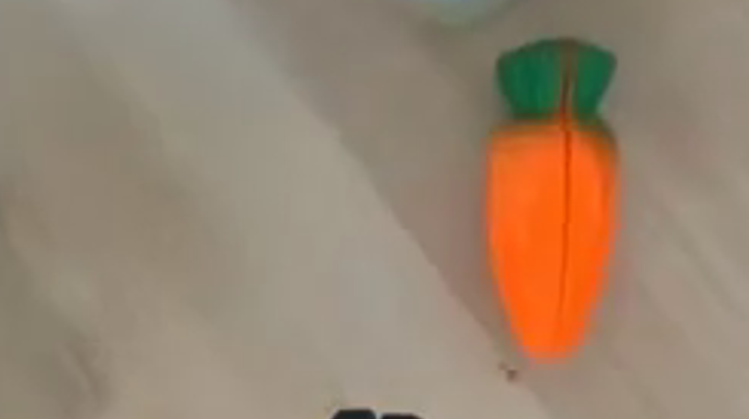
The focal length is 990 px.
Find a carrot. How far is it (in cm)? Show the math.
Pixel: (554, 221)
Opposite edges: (550, 41), (550, 359)
Size in pixels = 359 - 41 = 318 px
Real size ≈ 9.1 cm
Distance = focal length * real size / size in pixels = 990 * 9.1 / 318 = 28.3 cm
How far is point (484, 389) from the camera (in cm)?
31.3
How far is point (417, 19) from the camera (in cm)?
31.4
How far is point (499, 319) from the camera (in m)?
0.312
